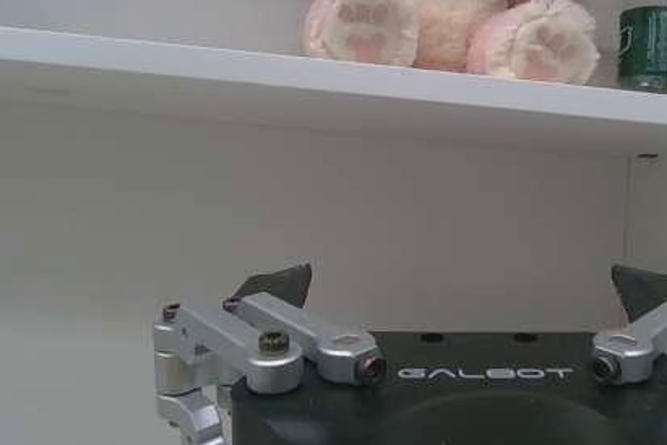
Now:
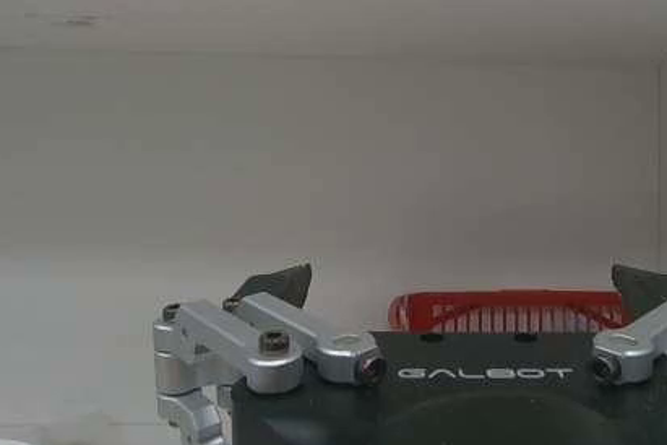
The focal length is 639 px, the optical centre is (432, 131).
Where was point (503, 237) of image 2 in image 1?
[464, 320]
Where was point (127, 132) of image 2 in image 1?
[98, 191]
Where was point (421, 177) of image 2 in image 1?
[386, 255]
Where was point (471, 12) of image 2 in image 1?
[436, 115]
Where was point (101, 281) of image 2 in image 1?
[58, 340]
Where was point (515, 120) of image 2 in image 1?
[483, 203]
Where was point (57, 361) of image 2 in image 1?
[6, 419]
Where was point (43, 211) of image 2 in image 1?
[6, 265]
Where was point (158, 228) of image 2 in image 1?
[120, 289]
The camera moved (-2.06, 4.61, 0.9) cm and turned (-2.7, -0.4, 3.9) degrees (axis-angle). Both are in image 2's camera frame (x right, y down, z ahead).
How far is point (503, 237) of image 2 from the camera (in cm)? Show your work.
Match in image 1: (464, 320)
Lens distortion: small
Corrected for the turn = (464, 320) rotated by (2.7, 0.4, -3.9) degrees = (480, 285)
Disparity in y = 285 - 237 = 48 px
Pixels from centre = 285 - 131 = 154 px
Depth = (focal length × move down - pixels from centre × move ahead) / disparity = (639 × 4.61 - 154 × 0.9) / 48 = (2945.79 - 138.6) / 48 = 2807.19 / 48 = 58.5 cm
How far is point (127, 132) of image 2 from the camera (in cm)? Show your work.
Match in image 1: (98, 191)
Lens distortion: small
Corrected for the turn = (98, 191) rotated by (2.7, 0.4, -3.9) degrees = (109, 183)
Disparity in y = 183 - 132 = 51 px
Pixels from centre = 183 - 131 = 52 px
Depth = (focal length × move down - pixels from centre × move ahead) / disparity = (639 × 4.61 - 52 × 0.9) / 51 = (2945.79 - 46.8) / 51 = 2898.99 / 51 = 56.8 cm
